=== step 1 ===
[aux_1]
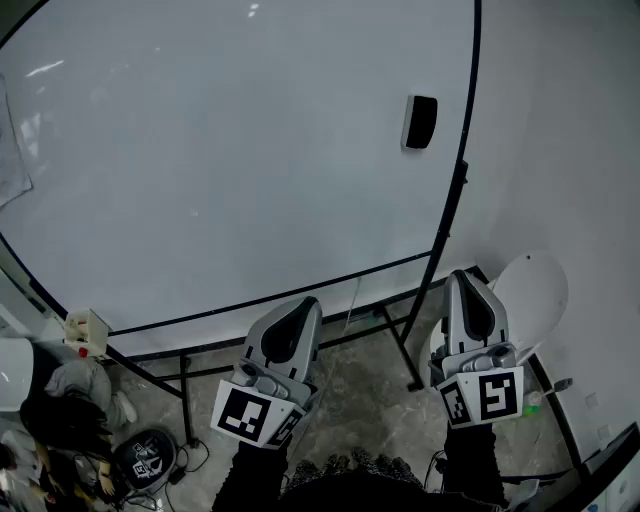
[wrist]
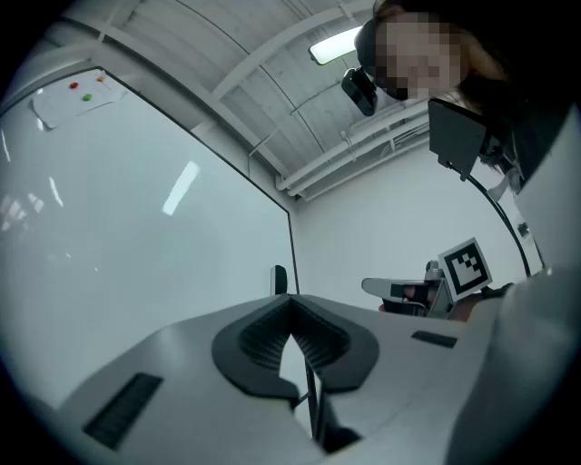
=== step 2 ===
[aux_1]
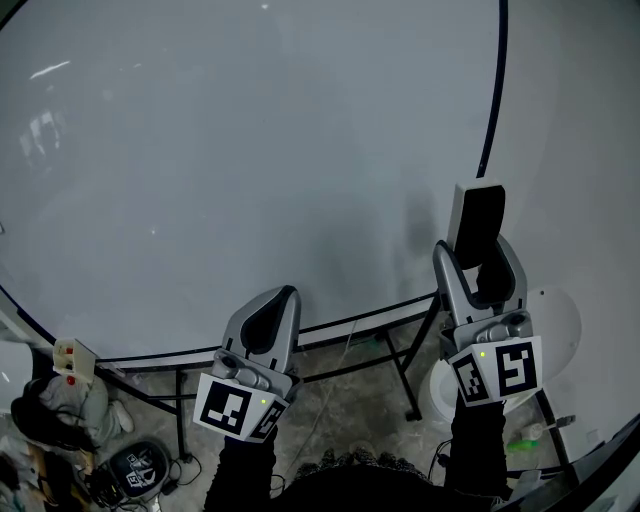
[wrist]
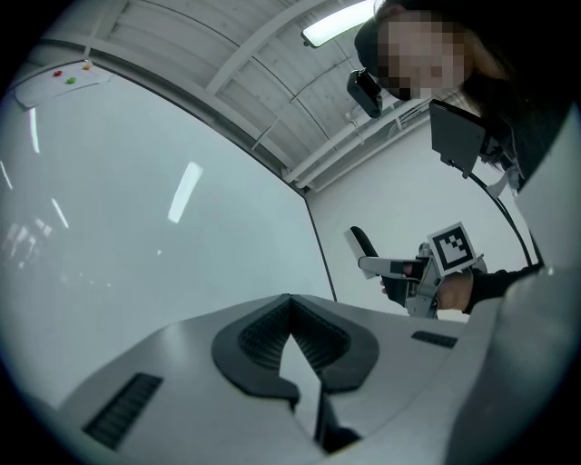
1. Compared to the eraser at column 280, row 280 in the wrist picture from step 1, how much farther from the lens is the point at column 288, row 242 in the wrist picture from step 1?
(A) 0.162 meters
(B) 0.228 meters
B
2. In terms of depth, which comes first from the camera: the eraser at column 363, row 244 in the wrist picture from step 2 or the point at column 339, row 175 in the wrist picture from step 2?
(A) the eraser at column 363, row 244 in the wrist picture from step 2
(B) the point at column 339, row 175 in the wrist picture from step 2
A
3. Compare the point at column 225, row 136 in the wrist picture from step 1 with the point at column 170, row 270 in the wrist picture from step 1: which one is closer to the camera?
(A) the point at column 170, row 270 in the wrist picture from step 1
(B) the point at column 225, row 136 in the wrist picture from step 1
A
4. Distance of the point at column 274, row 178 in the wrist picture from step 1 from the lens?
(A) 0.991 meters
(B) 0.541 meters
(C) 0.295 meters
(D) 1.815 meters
D
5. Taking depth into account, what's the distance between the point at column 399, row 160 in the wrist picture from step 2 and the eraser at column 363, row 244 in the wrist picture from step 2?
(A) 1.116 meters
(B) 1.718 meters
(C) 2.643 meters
B
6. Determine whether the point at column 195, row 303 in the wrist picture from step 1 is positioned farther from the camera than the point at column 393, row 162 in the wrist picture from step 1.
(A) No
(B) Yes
A
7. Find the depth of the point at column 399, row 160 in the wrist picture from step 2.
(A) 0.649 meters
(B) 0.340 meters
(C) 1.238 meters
C
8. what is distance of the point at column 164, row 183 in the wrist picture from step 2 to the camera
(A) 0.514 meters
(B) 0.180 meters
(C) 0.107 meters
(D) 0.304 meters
B
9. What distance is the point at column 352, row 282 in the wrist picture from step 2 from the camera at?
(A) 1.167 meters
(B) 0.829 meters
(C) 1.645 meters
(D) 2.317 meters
A
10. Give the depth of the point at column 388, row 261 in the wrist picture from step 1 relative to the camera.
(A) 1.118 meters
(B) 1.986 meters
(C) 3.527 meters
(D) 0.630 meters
A
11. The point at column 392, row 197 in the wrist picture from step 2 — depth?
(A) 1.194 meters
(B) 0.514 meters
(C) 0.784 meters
A
